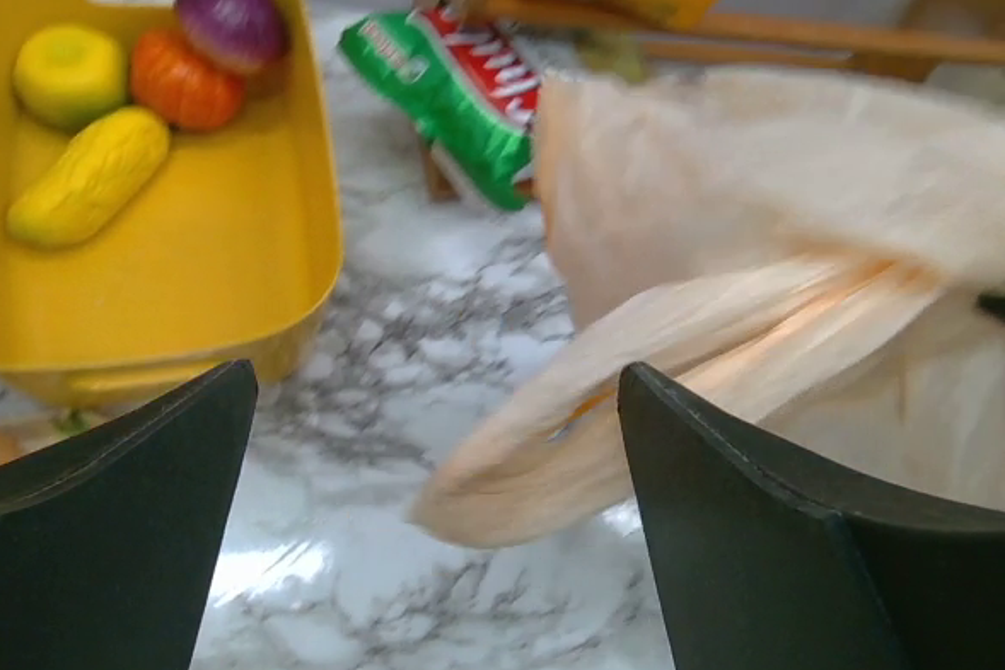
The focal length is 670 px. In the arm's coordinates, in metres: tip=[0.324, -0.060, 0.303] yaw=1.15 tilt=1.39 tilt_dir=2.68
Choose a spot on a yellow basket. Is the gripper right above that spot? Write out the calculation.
Yellow basket: pixel (214, 270)
Spot straight below the gripper: (348, 558)
Gap right in the picture: about -0.108 m
Gap up in the picture: about 0.183 m
Picture right, in the arm's axes = (cos(yaw), sin(yaw)) = (cos(1.15), sin(1.15)) = (0.408, 0.913)
Picture up, in the arm's axes = (-sin(yaw), cos(yaw)) = (-0.913, 0.408)
Move = gap right * picture right + gap up * picture up = -0.108 * (0.408, 0.913) + 0.183 * (-0.913, 0.408) = (-0.211, -0.024) m
New position = tip + move = (0.324, -0.060) + (-0.211, -0.024) = (0.113, -0.084) m
Length of the move = sqrt((-0.211)^2 + (-0.024)^2) = 0.212 m
Lined up (within 0.02 m)? 0.212 >= 0.02, so no
